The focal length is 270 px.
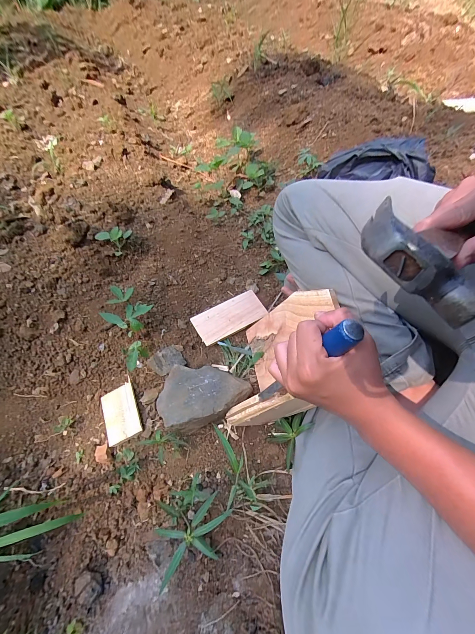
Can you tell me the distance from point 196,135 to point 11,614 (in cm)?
156.1

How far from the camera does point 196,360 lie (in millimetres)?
561

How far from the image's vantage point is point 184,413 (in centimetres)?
44.1

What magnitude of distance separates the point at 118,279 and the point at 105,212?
20.2 centimetres

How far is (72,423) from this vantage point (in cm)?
52.4

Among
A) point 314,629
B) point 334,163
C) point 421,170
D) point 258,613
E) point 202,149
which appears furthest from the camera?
point 202,149

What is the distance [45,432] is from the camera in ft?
1.684

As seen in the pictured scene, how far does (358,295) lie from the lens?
1.437 feet

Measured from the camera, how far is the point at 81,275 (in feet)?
1.909

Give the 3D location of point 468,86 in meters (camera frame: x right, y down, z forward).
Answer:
(0.945, -0.935, 1.147)

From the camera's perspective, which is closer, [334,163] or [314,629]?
[314,629]

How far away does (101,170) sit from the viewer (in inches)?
33.30

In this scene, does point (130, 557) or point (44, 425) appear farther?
point (44, 425)

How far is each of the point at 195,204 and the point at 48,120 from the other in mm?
936

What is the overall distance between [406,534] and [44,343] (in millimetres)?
667

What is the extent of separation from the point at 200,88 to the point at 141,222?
115.7 cm

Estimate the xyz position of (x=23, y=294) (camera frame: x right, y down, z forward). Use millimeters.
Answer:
(-449, -45, 564)

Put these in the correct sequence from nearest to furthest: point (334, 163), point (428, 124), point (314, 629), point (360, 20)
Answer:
point (314, 629), point (334, 163), point (428, 124), point (360, 20)

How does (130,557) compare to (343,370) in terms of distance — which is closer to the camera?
(343,370)

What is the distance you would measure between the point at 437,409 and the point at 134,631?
49.6 cm

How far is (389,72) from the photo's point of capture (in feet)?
4.318

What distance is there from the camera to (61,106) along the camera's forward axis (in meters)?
1.302

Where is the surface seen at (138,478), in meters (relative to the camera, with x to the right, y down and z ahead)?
(-0.174, 0.287, 0.451)
